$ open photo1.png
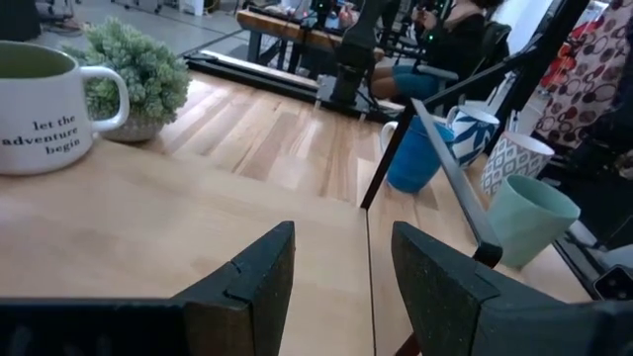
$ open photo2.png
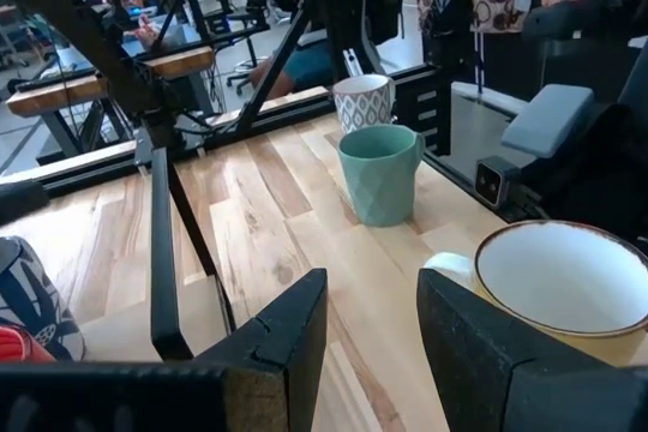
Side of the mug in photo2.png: right.
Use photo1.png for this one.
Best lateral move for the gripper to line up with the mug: left.
